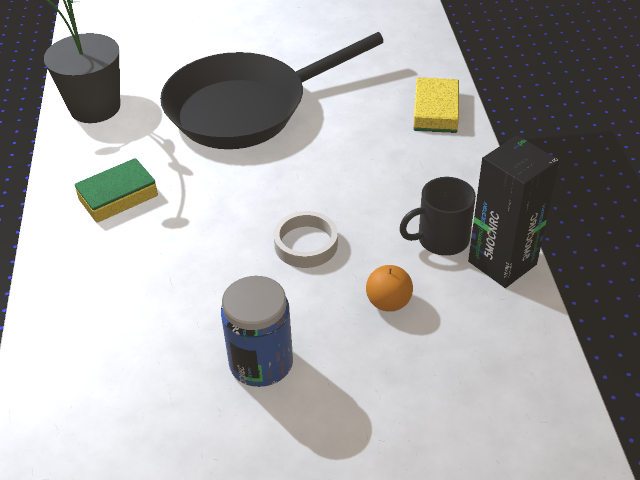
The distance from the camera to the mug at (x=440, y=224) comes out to one hundred twenty-five centimetres.
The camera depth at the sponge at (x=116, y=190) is one hundred thirty-six centimetres.
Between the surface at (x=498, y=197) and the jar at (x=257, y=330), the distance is thirty-six centimetres.
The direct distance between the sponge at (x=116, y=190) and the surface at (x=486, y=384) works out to sixty-two centimetres.
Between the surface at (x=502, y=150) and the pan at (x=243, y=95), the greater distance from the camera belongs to the pan at (x=243, y=95).
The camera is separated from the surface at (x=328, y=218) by one hundred thirty-two centimetres.
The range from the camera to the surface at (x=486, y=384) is one hundred thirteen centimetres.
